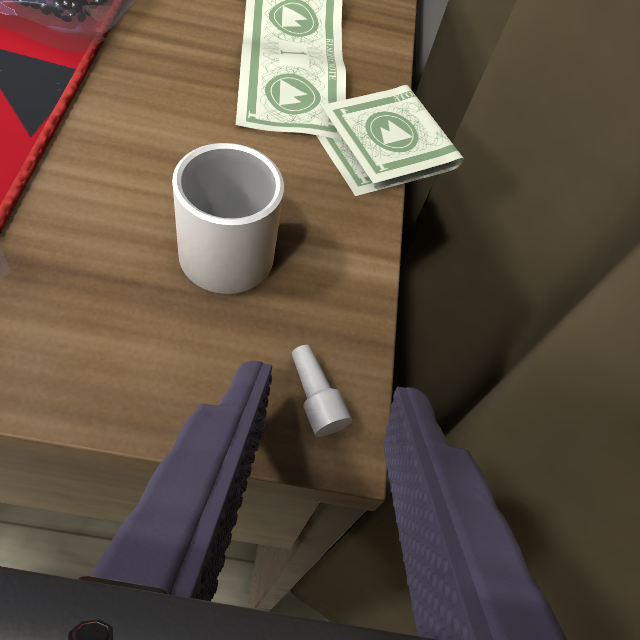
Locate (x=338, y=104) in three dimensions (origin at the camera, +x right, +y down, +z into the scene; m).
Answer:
(0.010, -0.115, 0.310)

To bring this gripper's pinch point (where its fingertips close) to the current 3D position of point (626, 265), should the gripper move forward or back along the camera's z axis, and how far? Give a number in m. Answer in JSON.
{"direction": "back", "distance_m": 0.037}

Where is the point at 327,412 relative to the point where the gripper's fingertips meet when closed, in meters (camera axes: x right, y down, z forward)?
(0.000, 0.003, 0.006)

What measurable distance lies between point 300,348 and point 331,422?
33mm

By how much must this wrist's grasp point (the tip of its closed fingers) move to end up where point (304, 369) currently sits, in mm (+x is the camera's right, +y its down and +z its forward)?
(-9, -12, 17)

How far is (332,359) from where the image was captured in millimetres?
239

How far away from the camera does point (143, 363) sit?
8.87 inches

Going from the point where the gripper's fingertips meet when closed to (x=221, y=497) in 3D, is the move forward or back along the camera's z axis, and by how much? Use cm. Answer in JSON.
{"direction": "back", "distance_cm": 9.0}

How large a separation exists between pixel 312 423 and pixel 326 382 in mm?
17

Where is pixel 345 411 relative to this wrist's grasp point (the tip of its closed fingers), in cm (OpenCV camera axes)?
(0.6, 0.3, 0.8)

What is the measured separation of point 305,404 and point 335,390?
0.012 metres

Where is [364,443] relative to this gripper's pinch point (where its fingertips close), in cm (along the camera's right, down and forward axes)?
(1.4, 1.7, 1.7)

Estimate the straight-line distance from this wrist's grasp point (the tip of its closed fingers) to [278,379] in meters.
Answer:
0.032

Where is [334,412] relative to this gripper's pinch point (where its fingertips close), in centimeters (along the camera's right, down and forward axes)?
(0.2, 0.3, 0.6)

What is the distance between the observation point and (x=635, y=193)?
347mm

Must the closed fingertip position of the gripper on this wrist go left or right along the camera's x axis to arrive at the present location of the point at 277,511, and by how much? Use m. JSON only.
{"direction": "left", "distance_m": 0.022}

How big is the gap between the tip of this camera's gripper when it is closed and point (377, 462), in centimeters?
3.3

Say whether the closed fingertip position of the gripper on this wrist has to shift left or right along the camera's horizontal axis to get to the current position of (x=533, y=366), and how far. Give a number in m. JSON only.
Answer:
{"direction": "right", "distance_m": 0.078}

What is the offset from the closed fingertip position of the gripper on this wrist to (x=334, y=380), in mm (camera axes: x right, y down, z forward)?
(3, -6, 28)

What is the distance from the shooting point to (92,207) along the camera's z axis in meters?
0.259
